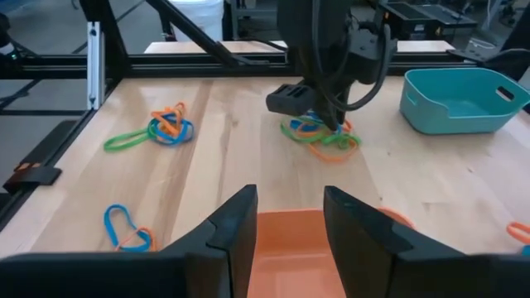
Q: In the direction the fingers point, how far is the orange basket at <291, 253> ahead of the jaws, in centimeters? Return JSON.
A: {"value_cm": 11.4}
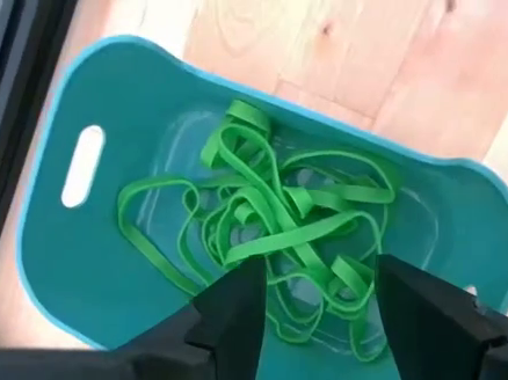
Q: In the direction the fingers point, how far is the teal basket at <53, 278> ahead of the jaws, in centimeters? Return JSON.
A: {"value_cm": 2.5}
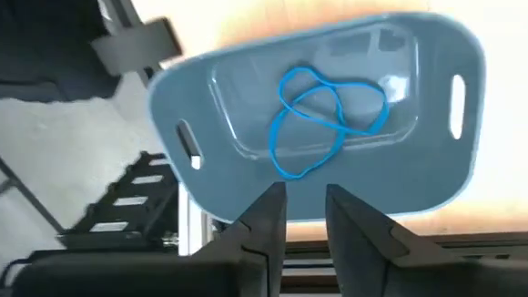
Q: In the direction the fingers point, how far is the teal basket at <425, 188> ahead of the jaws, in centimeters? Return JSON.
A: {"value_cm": 5.0}
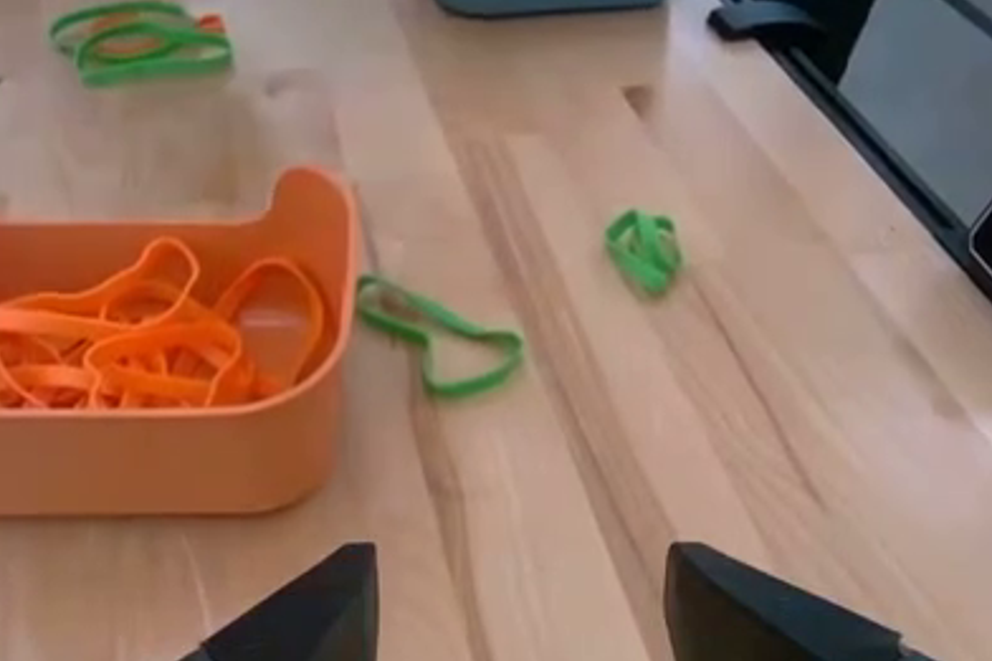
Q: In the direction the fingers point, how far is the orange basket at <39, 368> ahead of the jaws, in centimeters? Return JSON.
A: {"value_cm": 13.8}
